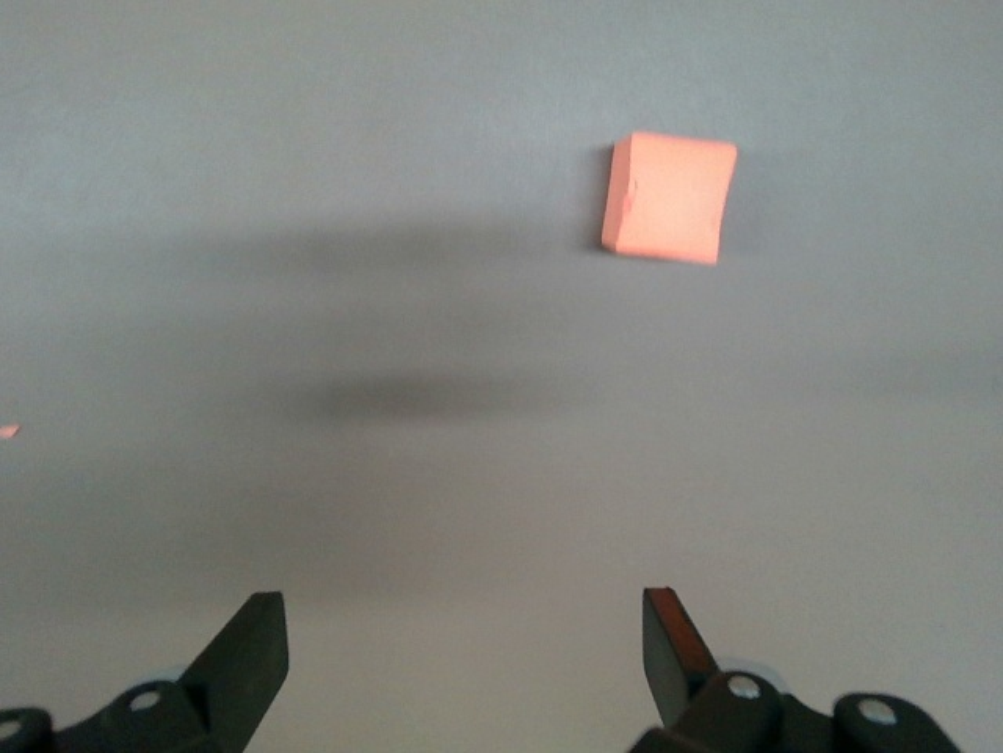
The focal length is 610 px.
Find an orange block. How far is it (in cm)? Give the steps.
Location: (669, 181)
Opposite edges: (660, 257), (677, 136)
Span in pixels = √((677 - 660)² + (257 - 136)²) = 122 px
True span ≈ 6.8 cm
Depth = focal length × true span / span in pixels = 610 × 6.8 / 122 = 34.0 cm
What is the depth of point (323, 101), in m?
0.378
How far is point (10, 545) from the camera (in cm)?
47.6
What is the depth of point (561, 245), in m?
0.402
